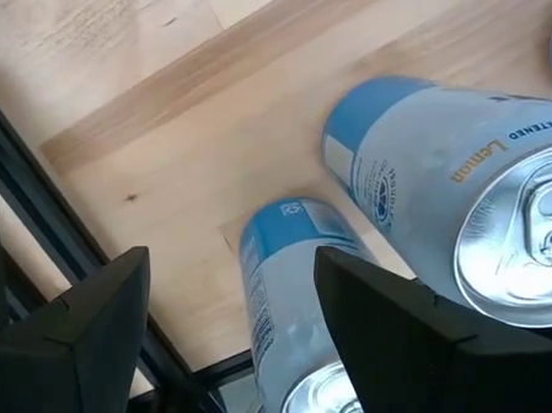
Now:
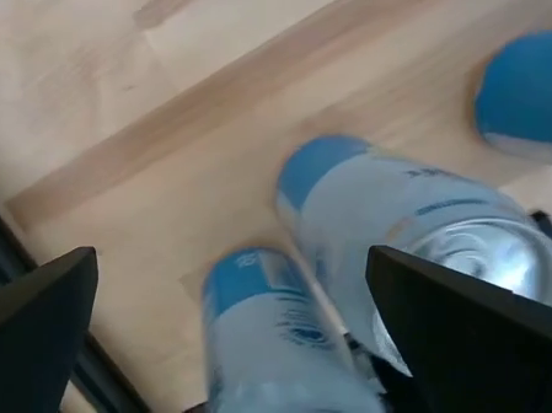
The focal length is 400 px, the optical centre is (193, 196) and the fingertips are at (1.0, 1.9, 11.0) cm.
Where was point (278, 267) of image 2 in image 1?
[324, 215]
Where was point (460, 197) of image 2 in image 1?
out of view
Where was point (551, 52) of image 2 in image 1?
out of view
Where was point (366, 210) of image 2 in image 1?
[443, 139]
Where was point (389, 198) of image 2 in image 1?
[471, 124]
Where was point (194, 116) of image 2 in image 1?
[240, 53]
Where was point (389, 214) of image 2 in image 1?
[473, 140]
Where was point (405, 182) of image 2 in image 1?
[490, 107]
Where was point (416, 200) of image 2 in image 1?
[507, 124]
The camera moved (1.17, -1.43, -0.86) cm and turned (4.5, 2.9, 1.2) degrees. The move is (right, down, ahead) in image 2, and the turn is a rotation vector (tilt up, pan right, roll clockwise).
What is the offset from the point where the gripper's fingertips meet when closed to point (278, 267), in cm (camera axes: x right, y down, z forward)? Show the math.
In image 1: (324, 215)
Lens distortion: small
With the camera's turn undone = (324, 215) rotated by (-4.5, -2.9, -1.2) degrees = (303, 244)
Shift in x = 303 − 278 = 25 px
Pixels from centre = 303 − 193 = 110 px
Depth = (focal length × move right − pixels from centre × move ahead) ÷ shift = (400 × 1.17 − 110 × (-0.86)) ÷ 25 = (468 − (-94.6)) ÷ 25 = 562.6 ÷ 25 = 22.5 cm
Right of the camera = (x − centre x) × depth ÷ focal length = (278 − 193) × 22.5 ÷ 400 = 4.8 cm
Down from the camera = (y − centre y) × depth ÷ focal length = (267 − 196) × 22.5 ÷ 400 = 4.0 cm
Offset = (right, down, depth) − fingertips = (4.8, 4.0, 22.5) − (1.0, 1.9, 11.0) = (3.8, 2.1, 11.5) cm
Is that point where the fingertips would close? no
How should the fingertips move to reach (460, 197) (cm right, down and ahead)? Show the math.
In image 1: out of view, so can't triangulate
Depth ≈ 12.0 cm
Right of the camera = (x − centre x) × depth ÷ focal length = (460 − 193) × 12.0 ÷ 400 = 8.0 cm
Down from the camera = (y − centre y) × depth ÷ focal length = (197 − 196) × 12.0 ÷ 400 = 0.0 cm
Offset = (right, down, depth) − fingertips = (8.0, 0.0, 12.0) − (1.0, 1.9, 11.0) = (7.0, -1.9, 1.0) cm
Is that point where the fingertips would close? no
